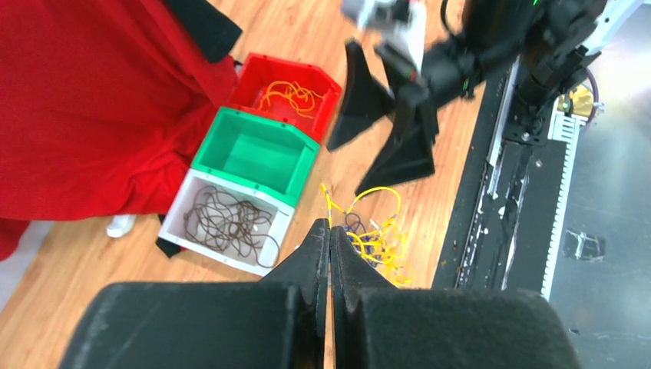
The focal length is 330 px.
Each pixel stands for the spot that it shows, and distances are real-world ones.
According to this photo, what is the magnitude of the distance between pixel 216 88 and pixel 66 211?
32.7 centimetres

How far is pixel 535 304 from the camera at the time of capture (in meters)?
0.034

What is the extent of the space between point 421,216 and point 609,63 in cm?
45.2

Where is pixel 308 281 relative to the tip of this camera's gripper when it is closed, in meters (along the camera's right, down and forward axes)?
(-0.005, 0.004, -0.069)

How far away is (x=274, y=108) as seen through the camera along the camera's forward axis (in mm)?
652

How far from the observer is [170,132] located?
604mm

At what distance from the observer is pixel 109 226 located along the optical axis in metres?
0.595

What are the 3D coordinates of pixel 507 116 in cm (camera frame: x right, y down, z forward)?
(31.6, -12.8, 59.1)

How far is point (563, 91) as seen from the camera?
1.642ft

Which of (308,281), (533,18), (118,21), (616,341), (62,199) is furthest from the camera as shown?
(62,199)

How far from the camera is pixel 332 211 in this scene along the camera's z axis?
581 millimetres

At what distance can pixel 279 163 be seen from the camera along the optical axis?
24.34 inches

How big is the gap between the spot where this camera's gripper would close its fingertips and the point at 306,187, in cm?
45.3

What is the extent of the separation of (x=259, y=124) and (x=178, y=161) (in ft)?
0.521

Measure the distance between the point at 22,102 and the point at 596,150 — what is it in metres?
0.834

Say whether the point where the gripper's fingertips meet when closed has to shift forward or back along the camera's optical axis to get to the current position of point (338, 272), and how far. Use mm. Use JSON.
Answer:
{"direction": "back", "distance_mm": 61}

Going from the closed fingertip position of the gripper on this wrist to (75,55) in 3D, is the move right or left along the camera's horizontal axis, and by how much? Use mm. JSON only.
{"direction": "left", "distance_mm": 290}

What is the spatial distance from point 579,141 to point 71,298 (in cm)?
93.6

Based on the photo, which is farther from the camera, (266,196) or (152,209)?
(152,209)

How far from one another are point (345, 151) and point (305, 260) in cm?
52.3

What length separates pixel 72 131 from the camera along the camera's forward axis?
474 mm

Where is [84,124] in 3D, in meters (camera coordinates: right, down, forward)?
(-0.361, -0.092, 0.478)

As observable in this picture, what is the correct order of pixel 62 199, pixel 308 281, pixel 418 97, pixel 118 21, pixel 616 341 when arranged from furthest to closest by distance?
1. pixel 62 199
2. pixel 616 341
3. pixel 118 21
4. pixel 418 97
5. pixel 308 281

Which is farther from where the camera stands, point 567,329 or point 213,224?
point 213,224

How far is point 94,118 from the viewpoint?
1.580 ft

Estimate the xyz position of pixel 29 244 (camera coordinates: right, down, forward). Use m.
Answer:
(-0.562, 0.105, 0.610)

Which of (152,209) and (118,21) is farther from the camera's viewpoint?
(152,209)
